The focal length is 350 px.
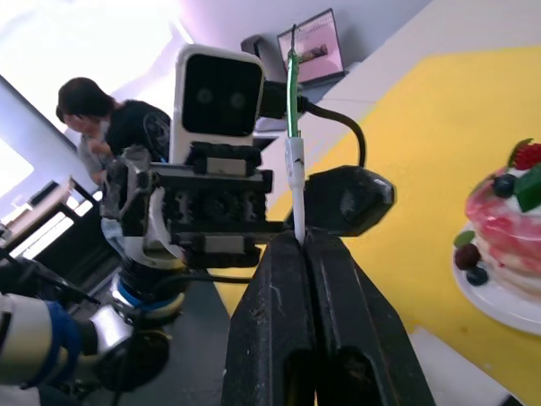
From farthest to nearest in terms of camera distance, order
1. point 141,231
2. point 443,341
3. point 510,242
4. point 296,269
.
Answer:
point 443,341
point 510,242
point 141,231
point 296,269

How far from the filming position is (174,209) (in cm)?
16.5

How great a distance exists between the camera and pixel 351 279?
0.069 metres

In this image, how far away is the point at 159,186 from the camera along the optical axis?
159mm

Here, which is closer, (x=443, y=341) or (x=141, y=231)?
(x=141, y=231)

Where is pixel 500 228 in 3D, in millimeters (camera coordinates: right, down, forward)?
(134, 15, 202)

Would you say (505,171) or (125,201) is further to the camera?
(505,171)

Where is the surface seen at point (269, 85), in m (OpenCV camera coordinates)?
(-0.001, -0.067, 0.199)

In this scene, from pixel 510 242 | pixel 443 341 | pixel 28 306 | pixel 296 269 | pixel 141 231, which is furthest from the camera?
pixel 28 306

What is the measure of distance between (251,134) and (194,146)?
0.041m

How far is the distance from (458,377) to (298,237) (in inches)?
7.44

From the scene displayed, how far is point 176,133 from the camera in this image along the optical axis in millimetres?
184

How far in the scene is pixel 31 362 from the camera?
0.258m

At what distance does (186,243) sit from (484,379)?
0.188m

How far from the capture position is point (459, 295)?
0.253m

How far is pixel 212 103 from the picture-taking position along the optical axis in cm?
18.3

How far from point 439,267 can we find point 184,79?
0.236 metres

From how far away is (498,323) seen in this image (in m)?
0.226

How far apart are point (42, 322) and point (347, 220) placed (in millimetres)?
268

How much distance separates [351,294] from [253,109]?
5.81 inches

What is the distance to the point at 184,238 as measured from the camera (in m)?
0.159

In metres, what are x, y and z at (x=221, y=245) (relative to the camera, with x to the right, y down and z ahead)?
(-0.023, 0.020, 0.166)

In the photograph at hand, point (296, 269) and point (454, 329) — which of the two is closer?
point (296, 269)
